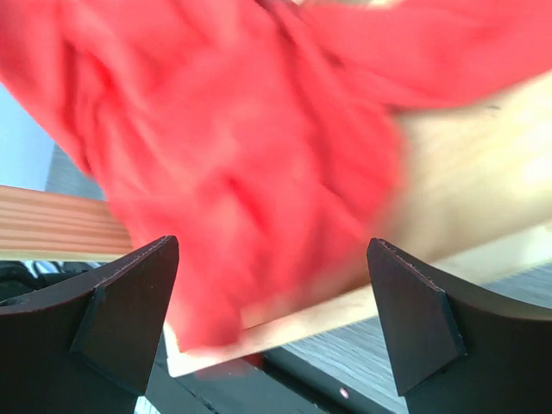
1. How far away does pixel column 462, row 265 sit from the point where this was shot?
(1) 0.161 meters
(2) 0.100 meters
(1) 0.161 meters
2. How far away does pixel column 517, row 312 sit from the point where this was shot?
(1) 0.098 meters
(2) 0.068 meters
(2) 0.068 meters
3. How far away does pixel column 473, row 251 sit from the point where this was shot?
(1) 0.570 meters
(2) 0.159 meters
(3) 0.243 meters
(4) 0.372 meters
(2) 0.159 meters
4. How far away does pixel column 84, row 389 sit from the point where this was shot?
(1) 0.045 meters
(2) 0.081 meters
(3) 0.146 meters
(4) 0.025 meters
(2) 0.081 meters
